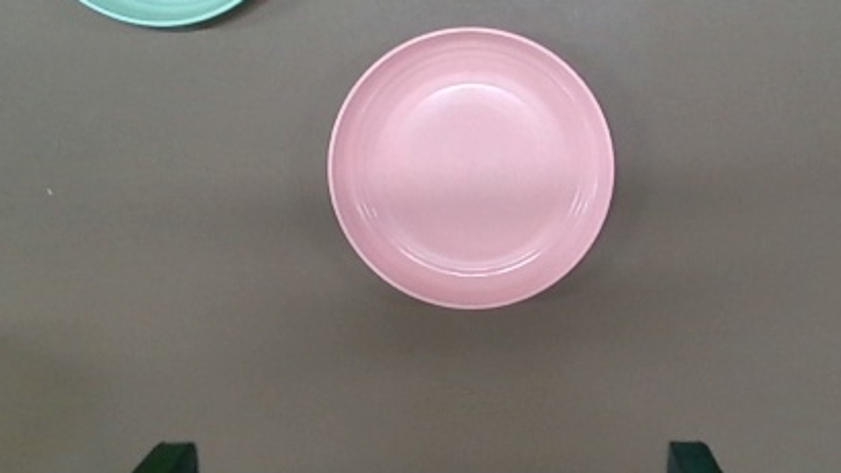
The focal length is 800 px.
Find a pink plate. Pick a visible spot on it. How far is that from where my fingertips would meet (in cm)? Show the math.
Where the fingertips would meet: pixel (435, 460), depth ≈ 16.4 cm
Pink plate: pixel (473, 168), depth ≈ 57.3 cm
Forward = object depth - fingertip depth = 57.3 - 16.4 = 40.9 cm
Right of the fingertips ≈ 0.2 cm
Down from the fingertips ≈ -5.6 cm
Distance = √(forward² + right² + down²) = √(40.9² + 0.2² + (-5.6)²) = 41.3 cm
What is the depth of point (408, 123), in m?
0.569
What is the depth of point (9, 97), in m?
0.575
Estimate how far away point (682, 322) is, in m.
0.588
